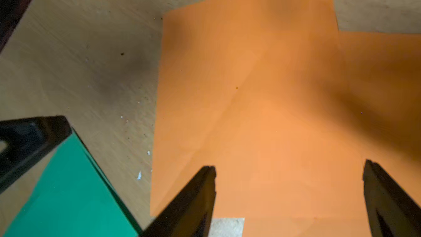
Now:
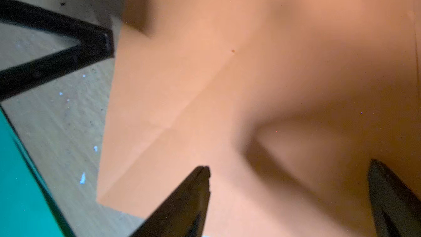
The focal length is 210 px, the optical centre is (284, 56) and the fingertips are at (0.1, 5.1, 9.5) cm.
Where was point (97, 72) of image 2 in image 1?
[148, 99]
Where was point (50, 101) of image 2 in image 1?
[114, 123]
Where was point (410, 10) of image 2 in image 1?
[339, 44]
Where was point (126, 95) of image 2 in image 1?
[169, 113]
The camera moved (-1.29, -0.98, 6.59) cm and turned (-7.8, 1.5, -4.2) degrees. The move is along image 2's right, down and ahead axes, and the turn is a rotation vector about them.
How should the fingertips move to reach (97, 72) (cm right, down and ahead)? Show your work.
Match in image 1: (148, 99)
Lens distortion: small
Corrected for the turn = (148, 99) rotated by (7.8, -1.5, 4.2) degrees = (140, 60)
Disparity in x = 140 - 97 = 43 px
Pixels from centre = 140 - 284 = -144 px
Depth = (focal length * move right - pixels from centre * move ahead) / disparity = (210 * (-1.29) - (-144) * 6.59) / 43 = (-270.9 - (-948.96)) / 43 = 678.06 / 43 = 15.8 cm
Right of the camera = (x - centre x) * depth / focal length = (97 - 284) * 15.8 / 210 = -14.1 cm
Down from the camera = (y - centre y) * depth / focal length = (72 - 56) * 15.8 / 210 = 1.2 cm
Offset = (right, down, depth) - fingertips = (-14.1, 1.2, 15.8) - (0.1, 5.1, 9.5) = (-14.2, -3.9, 6.3) cm
Between the fingers? no
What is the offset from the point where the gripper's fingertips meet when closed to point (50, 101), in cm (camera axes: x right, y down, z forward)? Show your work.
Match in image 1: (114, 123)
Lens distortion: small
Corrected for the turn = (114, 123) rotated by (7.8, -1.5, 4.2) degrees = (107, 81)
Disparity in x = 107 - 50 = 57 px
Pixels from centre = 107 - 284 = -177 px
Depth = (focal length * move right - pixels from centre * move ahead) / disparity = (210 * (-1.29) - (-177) * 6.59) / 57 = (-270.9 - (-1166.43)) / 57 = 895.53 / 57 = 15.7 cm
Right of the camera ~ -17.5 cm
Down from the camera ~ 3.2 cm
Offset = (right, down, depth) - fingertips = (-17.5, 3.2, 15.7) - (0.1, 5.1, 9.5) = (-17.6, -1.9, 6.2) cm
Between the fingers? no
